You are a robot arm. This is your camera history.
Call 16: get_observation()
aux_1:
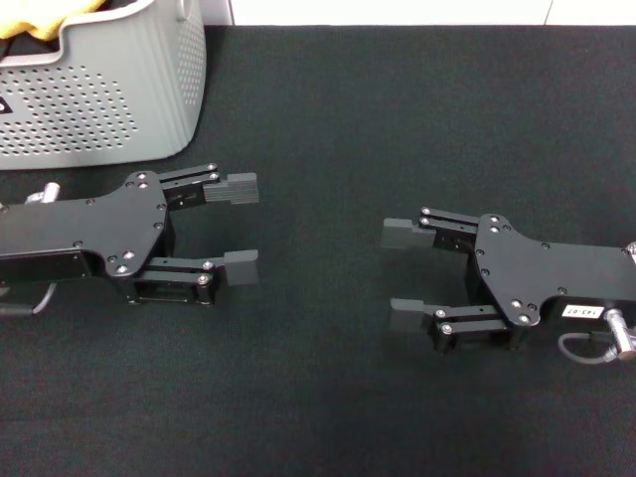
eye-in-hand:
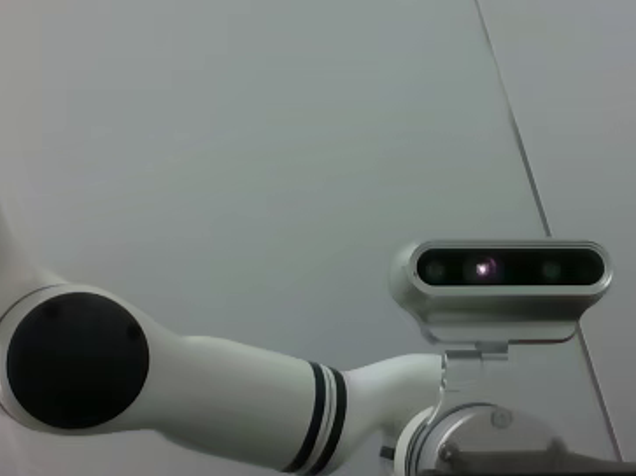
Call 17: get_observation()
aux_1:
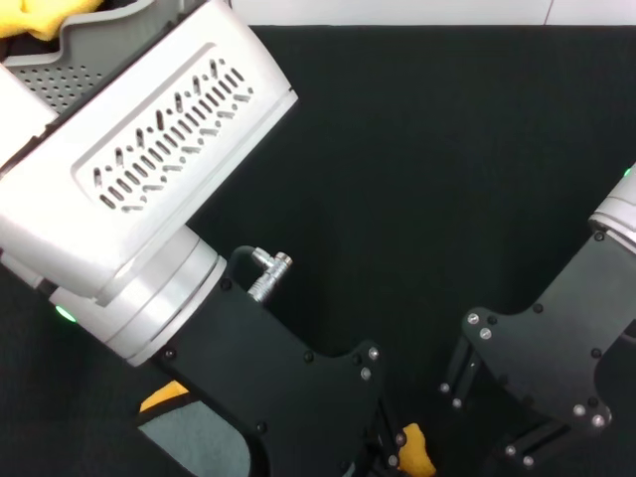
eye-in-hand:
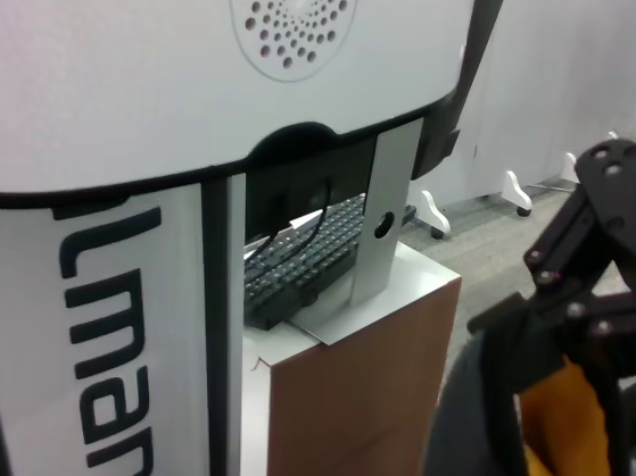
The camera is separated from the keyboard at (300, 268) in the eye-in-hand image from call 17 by 92.0 centimeters.
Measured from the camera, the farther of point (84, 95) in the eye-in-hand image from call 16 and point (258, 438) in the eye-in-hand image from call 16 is point (84, 95) in the eye-in-hand image from call 16.
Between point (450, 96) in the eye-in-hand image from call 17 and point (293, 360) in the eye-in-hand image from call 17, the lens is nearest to point (450, 96) in the eye-in-hand image from call 17.
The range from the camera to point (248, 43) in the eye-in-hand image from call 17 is 20.2 centimeters.
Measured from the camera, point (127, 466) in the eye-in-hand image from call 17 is 43.2 centimeters away.
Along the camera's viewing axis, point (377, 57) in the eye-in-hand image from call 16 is 74.8 centimeters out.
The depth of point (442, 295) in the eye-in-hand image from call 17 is 99.7 centimeters.
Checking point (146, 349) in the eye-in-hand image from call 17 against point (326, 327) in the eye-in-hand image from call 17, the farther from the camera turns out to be point (326, 327) in the eye-in-hand image from call 17.
